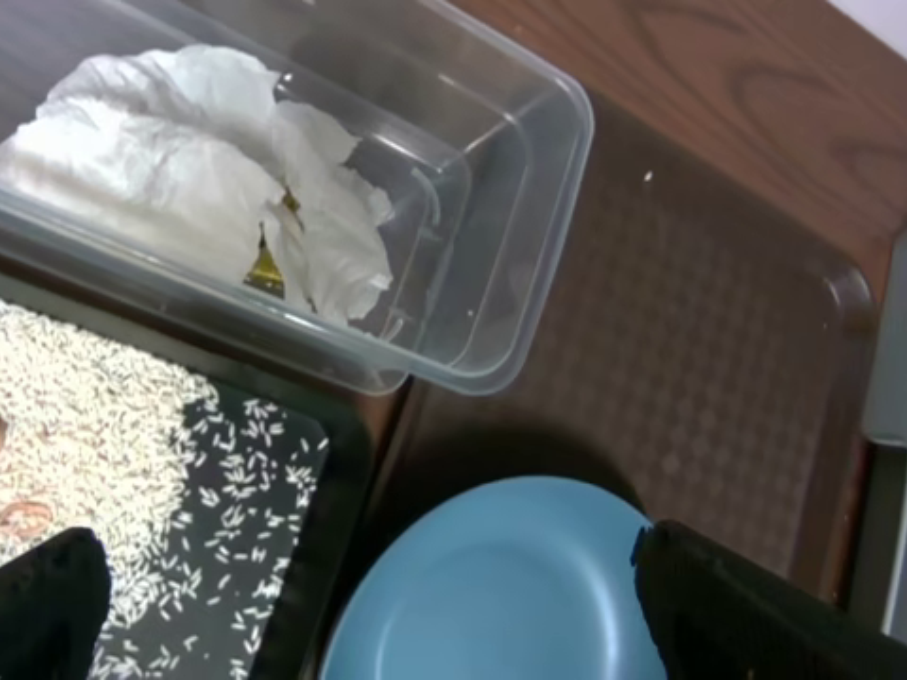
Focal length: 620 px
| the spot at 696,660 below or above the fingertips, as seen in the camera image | below |
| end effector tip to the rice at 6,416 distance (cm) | 22 |
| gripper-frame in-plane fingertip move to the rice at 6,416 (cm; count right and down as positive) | -15, 7 |
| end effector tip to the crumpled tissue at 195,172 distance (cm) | 17 |
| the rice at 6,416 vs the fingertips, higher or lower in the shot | higher |
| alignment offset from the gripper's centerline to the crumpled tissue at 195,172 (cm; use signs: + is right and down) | -6, -3 |
